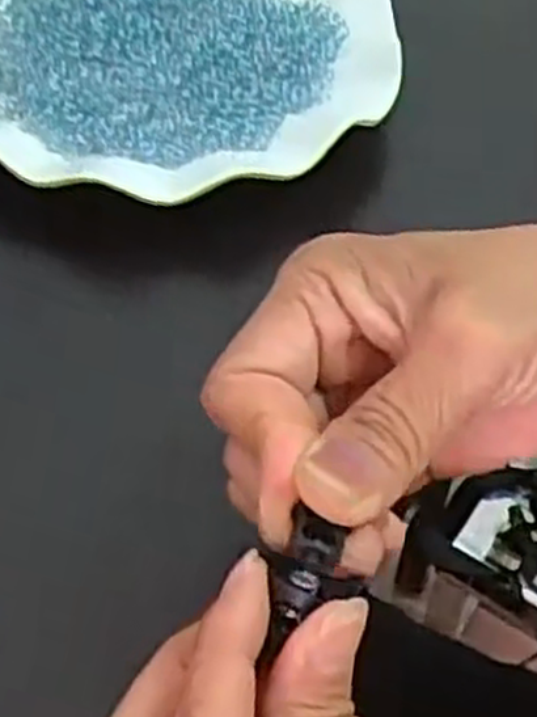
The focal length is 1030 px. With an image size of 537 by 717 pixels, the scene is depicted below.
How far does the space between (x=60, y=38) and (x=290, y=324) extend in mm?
221

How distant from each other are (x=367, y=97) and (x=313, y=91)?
25 mm

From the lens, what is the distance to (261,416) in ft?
0.775

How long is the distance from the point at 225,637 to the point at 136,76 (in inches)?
10.06

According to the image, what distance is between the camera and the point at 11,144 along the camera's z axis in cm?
37.3

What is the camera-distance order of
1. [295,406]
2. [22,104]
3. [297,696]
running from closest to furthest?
[297,696]
[295,406]
[22,104]

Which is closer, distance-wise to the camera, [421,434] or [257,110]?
[421,434]

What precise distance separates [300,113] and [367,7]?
6.9cm

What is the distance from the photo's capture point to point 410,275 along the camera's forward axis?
0.819 ft

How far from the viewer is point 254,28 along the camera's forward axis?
1.361ft

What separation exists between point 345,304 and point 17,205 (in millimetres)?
186

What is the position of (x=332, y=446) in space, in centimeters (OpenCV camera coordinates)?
(1.4, 1.9, 22.7)

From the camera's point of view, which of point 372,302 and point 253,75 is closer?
point 372,302

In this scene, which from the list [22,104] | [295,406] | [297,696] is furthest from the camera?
[22,104]

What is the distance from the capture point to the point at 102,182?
35.3cm

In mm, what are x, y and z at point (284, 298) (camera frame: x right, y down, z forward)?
(4, -15, 253)

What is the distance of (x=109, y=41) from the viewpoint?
0.416m

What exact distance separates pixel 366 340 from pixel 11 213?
7.56 inches

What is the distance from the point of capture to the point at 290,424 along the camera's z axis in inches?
9.26

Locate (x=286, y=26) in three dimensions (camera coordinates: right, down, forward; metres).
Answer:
(0.007, -0.133, 0.414)

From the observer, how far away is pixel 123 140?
0.381 m

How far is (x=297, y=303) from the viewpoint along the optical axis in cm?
25.2

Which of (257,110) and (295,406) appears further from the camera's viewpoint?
(257,110)
